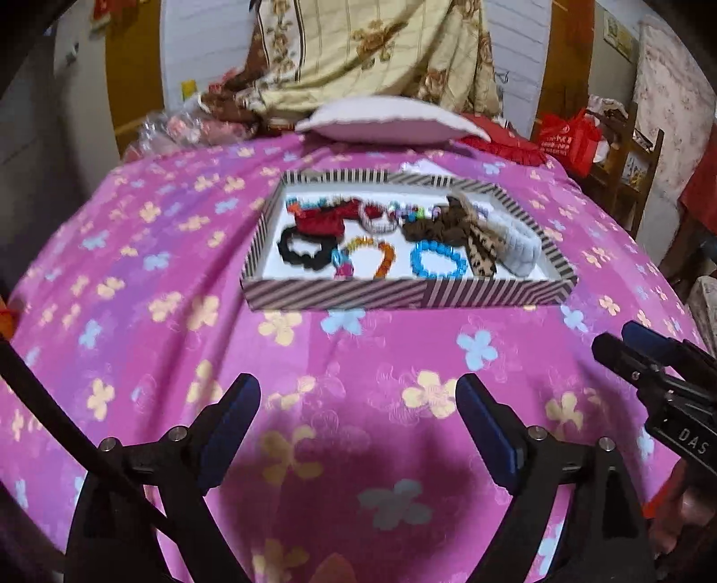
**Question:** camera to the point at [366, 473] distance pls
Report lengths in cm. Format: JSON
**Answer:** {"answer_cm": 14.3}

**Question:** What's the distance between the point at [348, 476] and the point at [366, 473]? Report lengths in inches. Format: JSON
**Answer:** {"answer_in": 0.4}

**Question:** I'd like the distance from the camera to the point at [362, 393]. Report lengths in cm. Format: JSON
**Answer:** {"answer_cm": 18.1}

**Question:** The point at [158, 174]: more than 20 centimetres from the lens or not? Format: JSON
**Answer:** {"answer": true}

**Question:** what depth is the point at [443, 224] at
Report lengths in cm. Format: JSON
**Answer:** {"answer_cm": 30.2}

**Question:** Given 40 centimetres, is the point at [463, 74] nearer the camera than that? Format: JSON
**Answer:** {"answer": false}

